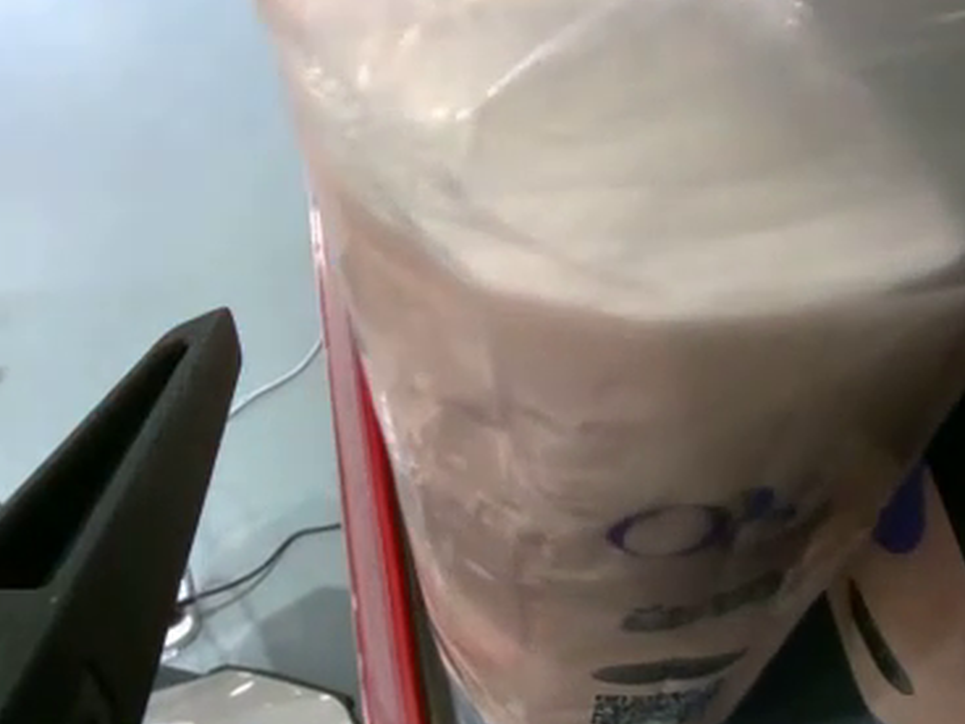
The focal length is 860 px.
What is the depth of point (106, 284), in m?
1.546
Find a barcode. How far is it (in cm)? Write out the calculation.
Location: (630, 714)
Endpoints: (590, 719), (705, 706)
Size in the image = √((705 - 590)² + (719 - 706)²) = 116 px
True size ≈ 2.3 cm
Distance from the camera = focal length · true size / size in the image = 860 · 2.3 / 116 = 17.1 cm
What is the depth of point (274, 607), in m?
1.236
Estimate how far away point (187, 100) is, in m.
1.768
